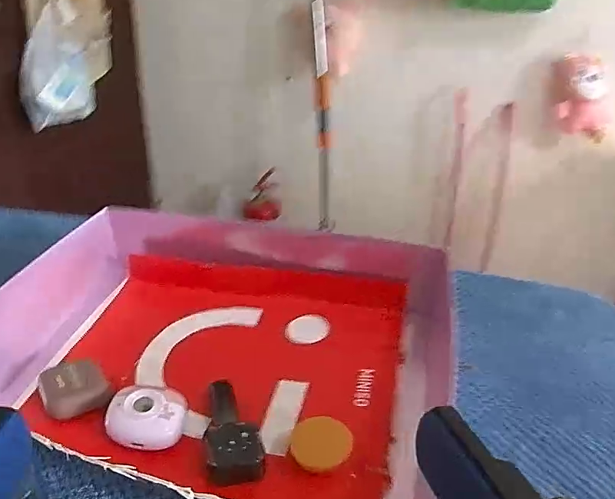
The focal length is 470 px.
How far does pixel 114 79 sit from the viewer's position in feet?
4.445

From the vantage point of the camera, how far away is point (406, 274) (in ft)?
1.247

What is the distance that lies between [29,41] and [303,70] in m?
0.795

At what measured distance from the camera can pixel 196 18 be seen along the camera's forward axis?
4.457 ft

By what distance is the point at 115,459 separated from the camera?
0.840 ft

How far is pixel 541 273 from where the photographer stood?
148.2cm

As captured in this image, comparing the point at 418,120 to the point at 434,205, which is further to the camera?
the point at 434,205

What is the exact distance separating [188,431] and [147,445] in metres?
0.034

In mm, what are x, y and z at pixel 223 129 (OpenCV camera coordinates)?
(-272, -406, 1536)

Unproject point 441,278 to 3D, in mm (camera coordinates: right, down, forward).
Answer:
(104, 21, 354)

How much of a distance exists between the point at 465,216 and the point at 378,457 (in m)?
1.305

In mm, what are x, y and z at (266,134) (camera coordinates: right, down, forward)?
(-126, -376, 1511)

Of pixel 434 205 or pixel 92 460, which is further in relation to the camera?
pixel 434 205

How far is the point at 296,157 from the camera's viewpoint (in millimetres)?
1526

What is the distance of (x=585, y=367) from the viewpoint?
345 mm

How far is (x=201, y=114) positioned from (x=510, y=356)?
1.394 meters

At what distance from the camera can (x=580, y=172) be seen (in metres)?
1.297

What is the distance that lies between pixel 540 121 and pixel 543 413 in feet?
3.961

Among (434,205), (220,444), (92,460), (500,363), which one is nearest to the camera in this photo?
(92,460)

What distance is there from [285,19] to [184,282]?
115.0cm

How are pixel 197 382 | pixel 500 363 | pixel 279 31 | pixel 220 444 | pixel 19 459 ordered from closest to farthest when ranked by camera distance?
1. pixel 19 459
2. pixel 220 444
3. pixel 197 382
4. pixel 500 363
5. pixel 279 31

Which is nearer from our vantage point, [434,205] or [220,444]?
[220,444]

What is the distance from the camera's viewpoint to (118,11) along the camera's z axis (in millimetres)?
1292
